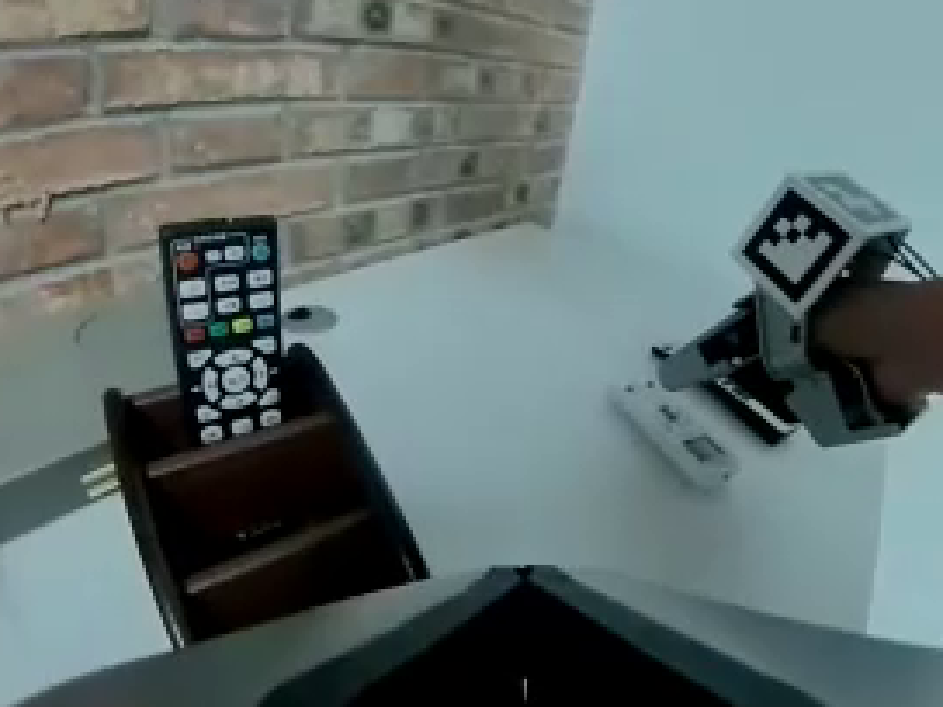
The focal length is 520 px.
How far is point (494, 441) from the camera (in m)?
0.403
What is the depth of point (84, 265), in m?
0.367
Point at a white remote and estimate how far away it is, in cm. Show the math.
Location: (656, 414)
Edge pixels: (631, 385), (727, 480)
Apparent span = √((727 − 631)² + (480 − 385)²) = 135 px
Physical span ≈ 11.6 cm
Depth = focal length × physical span ÷ apparent span = 520 × 11.6 ÷ 135 = 44.7 cm
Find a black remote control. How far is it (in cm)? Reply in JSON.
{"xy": [220, 265], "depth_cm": 20.0}
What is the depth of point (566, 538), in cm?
33.2
